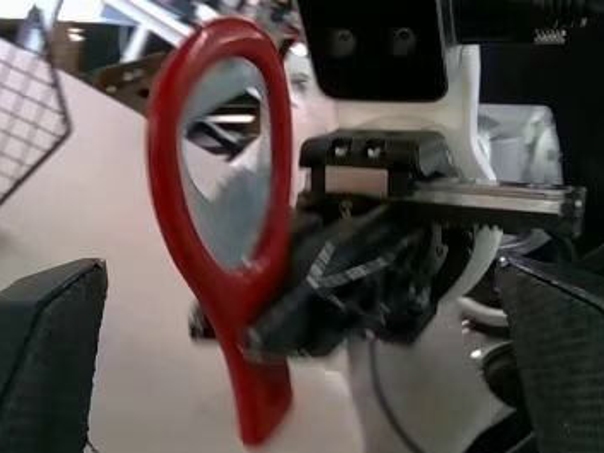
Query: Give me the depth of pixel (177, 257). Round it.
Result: Close to 4 in.
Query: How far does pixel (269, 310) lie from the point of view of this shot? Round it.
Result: 5 in or so.
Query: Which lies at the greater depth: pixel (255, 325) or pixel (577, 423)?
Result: Pixel (255, 325), I'd say.
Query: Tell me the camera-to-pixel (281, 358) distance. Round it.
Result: I'd say 5 in.
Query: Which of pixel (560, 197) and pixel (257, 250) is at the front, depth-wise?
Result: Closer: pixel (257, 250)
